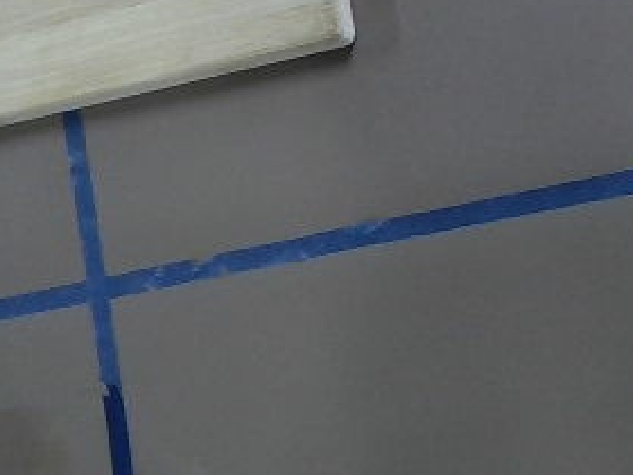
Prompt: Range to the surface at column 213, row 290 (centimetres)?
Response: Estimated at 47.2 centimetres.

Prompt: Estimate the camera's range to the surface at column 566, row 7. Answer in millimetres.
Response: Its depth is about 412 millimetres.

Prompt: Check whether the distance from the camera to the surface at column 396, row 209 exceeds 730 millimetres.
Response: no

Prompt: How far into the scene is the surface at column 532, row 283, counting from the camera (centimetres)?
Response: Depth: 41.8 centimetres.

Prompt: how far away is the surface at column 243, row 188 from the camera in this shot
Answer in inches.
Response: I'd estimate 18.4 inches.

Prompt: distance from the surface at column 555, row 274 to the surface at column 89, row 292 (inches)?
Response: It comes to 8.4 inches.

